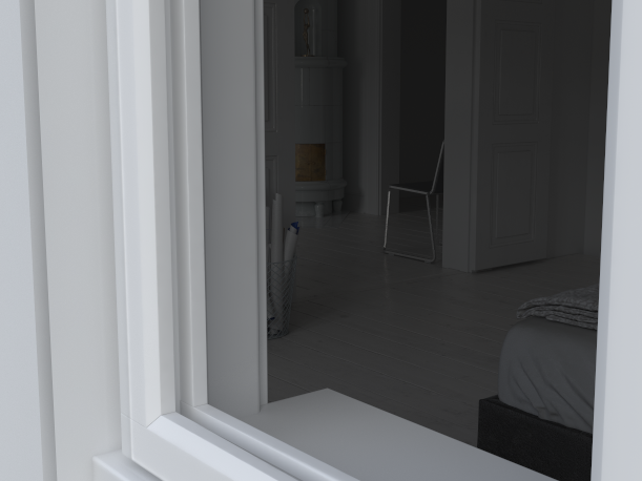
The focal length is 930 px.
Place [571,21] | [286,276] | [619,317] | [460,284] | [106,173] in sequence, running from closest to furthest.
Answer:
[619,317] < [106,173] < [286,276] < [460,284] < [571,21]

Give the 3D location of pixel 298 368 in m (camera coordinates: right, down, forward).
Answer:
(-0.09, 0.50, 3.70)

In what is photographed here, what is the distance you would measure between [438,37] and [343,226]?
9.47 feet

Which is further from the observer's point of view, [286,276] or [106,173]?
[286,276]

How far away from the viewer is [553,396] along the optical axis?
7.12 ft

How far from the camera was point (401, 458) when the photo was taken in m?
0.72

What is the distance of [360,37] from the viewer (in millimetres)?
7983

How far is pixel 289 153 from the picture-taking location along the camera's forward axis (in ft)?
15.0

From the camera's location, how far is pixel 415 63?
9.17m

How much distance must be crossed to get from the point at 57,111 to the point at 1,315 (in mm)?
716

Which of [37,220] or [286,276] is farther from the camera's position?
[286,276]

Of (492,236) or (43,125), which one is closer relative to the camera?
(43,125)

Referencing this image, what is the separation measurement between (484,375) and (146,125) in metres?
3.11

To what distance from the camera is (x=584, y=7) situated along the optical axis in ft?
19.5

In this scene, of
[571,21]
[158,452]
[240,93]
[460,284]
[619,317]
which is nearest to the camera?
[619,317]

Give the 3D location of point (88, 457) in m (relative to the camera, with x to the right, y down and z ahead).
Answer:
(-0.18, 0.17, 0.73)

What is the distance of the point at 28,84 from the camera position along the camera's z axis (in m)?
0.69

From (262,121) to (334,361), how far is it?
304 centimetres

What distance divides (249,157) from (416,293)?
429 centimetres

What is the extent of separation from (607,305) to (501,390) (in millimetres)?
2043

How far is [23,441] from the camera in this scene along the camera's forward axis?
51.0 inches

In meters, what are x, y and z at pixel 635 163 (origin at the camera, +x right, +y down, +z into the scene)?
(0.11, -0.03, 0.33)

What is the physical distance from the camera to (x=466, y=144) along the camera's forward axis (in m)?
5.47
